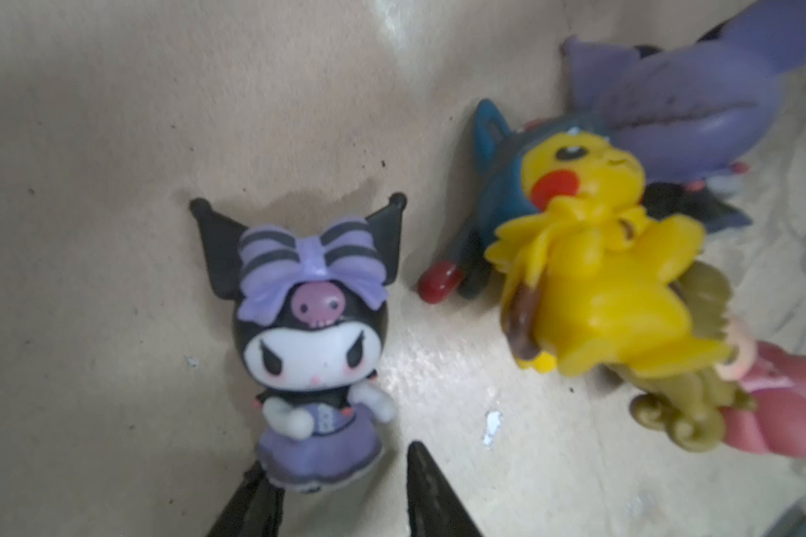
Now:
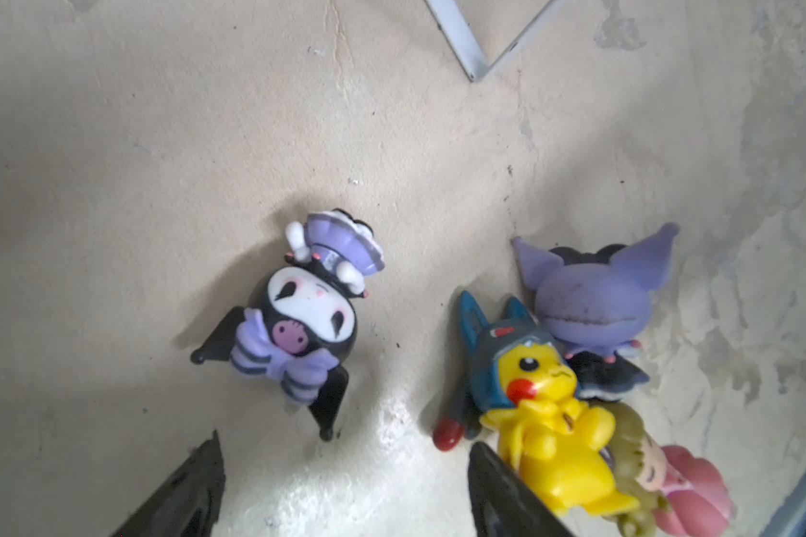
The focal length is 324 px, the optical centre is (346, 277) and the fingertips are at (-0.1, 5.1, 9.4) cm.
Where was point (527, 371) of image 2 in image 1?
[568, 160]
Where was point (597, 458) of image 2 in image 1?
[665, 291]
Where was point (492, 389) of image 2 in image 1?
[509, 194]
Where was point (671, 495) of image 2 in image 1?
[755, 393]
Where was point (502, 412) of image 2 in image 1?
[520, 222]
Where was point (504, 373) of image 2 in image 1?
[530, 170]
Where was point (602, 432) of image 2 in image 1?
[677, 256]
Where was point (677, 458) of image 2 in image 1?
[769, 351]
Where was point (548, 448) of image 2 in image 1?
[590, 259]
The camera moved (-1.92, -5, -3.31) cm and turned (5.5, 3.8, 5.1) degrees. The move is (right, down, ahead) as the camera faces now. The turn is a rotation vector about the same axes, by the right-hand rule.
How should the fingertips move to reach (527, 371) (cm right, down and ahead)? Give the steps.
Match in image 1: (568, 160)
Lens distortion: small
With the camera's turn undone = (568, 160) rotated by (-5.5, -3.8, -5.1) degrees = (523, 181)
Parallax in y = 181 - 371 = -190 px
Pixels from centre = 181 - 277 = -96 px
Depth = (focal length × move down - pixels from centre × move ahead) / parallax = (324 × (-5) - (-96) × (-3.31)) / (-190) = (-1620 - 317.76) / (-190) = -1937.76 / (-190) = 10.2 cm
Right of the camera ≈ 5.7 cm
Down from the camera ≈ 2.8 cm
Offset = (right, down, depth) - fingertips = (5.7, 2.8, 10.2) - (-0.1, 5.1, 9.4) = (5.8, -2.3, 0.8) cm
Would closing now pinch that exact spot? no
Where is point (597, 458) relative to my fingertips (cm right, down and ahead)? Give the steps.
Match in image 1: (665, 291)
Lens distortion: small
With the camera's turn undone = (665, 291) rotated by (-5.5, -3.8, -5.1) degrees = (628, 295)
Parallax in y = 295 - 458 = -163 px
Pixels from centre = 295 - 277 = 18 px
Depth = (focal length × move down - pixels from centre × move ahead) / parallax = (324 × (-5) - 18 × (-3.31)) / (-163) = (-1620 - (-59.58)) / (-163) = -1560.42 / (-163) = 9.6 cm
Right of the camera ≈ 7.5 cm
Down from the camera ≈ 5.0 cm
Offset = (right, down, depth) - fingertips = (7.5, 5.0, 9.6) - (-0.1, 5.1, 9.4) = (7.6, -0.1, 0.2) cm
Would closing now pinch that exact spot? no
